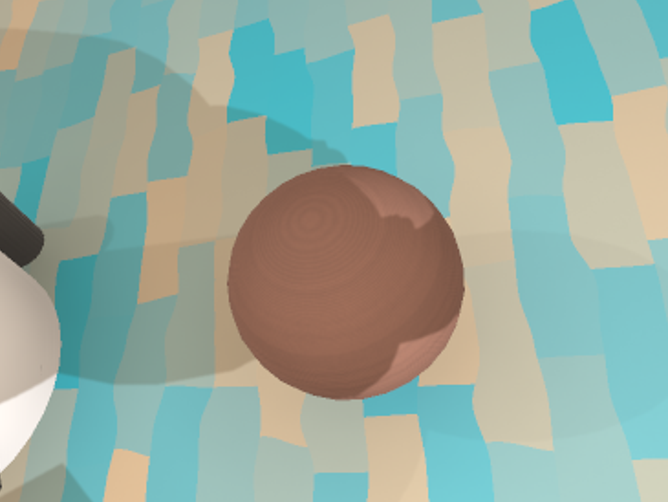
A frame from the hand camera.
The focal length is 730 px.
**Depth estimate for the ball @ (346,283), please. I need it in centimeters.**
15 cm.

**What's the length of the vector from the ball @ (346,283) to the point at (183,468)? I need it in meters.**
0.08 m.

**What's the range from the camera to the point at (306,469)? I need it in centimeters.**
19 cm.

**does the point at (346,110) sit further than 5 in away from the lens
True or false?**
True.

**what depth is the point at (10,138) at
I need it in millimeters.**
291 mm.

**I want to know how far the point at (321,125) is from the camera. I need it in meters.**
0.25 m.

